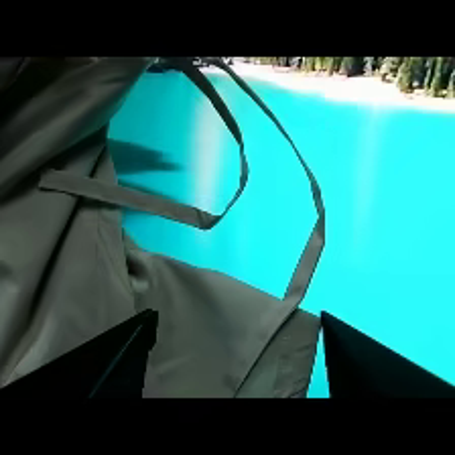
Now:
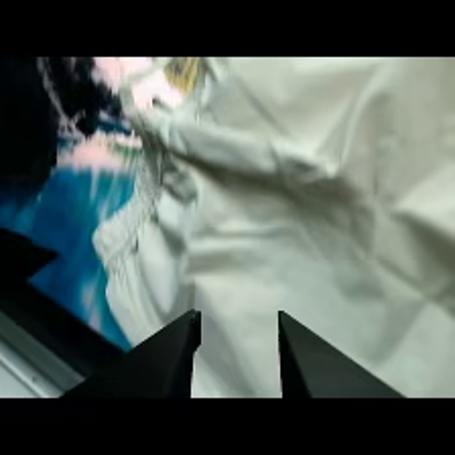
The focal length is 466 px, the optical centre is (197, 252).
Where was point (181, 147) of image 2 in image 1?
out of view
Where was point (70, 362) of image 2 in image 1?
out of view
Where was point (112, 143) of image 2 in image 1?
out of view
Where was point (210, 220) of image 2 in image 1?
out of view
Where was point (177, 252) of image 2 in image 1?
out of view
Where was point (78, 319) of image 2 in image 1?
out of view
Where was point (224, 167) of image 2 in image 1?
out of view
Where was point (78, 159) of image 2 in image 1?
out of view
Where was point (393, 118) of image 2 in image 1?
out of view
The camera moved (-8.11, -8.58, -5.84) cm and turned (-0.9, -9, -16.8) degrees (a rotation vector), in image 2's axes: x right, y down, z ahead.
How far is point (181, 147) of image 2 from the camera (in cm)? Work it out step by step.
In image 1: out of view, so can't triangulate
Depth by eye ~ 45.1 cm
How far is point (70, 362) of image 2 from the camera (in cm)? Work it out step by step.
In image 1: out of view, so can't triangulate
Depth by eye ~ 57.9 cm
